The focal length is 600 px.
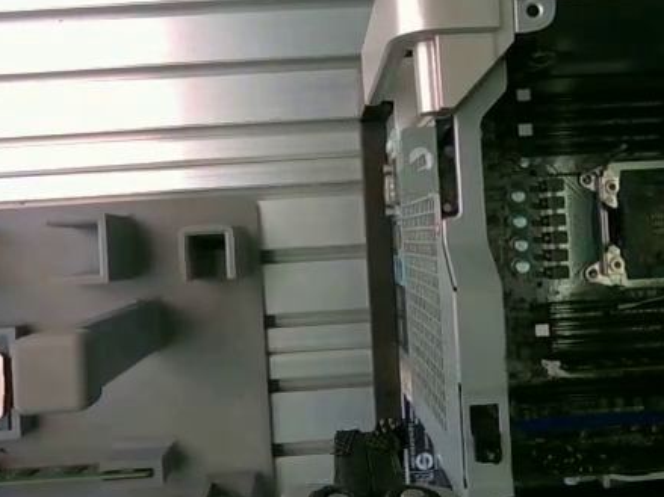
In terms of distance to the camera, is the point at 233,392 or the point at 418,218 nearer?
the point at 418,218

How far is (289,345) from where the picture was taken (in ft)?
1.226

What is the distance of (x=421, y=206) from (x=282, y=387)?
17.2 cm

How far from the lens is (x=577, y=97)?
1.160ft

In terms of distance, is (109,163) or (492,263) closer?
(492,263)

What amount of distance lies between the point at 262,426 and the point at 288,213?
0.131 metres

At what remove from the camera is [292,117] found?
0.371 metres

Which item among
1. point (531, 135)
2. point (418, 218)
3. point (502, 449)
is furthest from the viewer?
point (531, 135)

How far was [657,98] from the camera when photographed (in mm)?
355

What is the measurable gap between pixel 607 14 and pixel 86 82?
0.295m

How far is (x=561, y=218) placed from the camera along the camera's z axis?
1.157ft

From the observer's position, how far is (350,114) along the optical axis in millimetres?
371

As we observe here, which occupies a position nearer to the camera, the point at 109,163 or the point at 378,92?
the point at 378,92

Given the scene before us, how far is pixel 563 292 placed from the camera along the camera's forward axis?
0.357 meters

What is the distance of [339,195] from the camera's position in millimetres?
373

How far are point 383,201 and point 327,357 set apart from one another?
0.336ft

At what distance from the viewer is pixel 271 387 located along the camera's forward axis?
376 mm

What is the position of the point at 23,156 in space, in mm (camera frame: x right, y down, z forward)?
(-192, -58, 368)

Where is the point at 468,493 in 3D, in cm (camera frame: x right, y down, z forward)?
(4.6, 8.2, 20.5)

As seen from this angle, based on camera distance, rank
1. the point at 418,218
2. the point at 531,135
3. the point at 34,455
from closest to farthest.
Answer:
the point at 418,218
the point at 531,135
the point at 34,455

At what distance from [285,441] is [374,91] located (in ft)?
0.718

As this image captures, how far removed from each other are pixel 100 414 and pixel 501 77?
0.982ft

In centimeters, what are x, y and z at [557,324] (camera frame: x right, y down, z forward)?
(13.2, 4.4, 35.5)
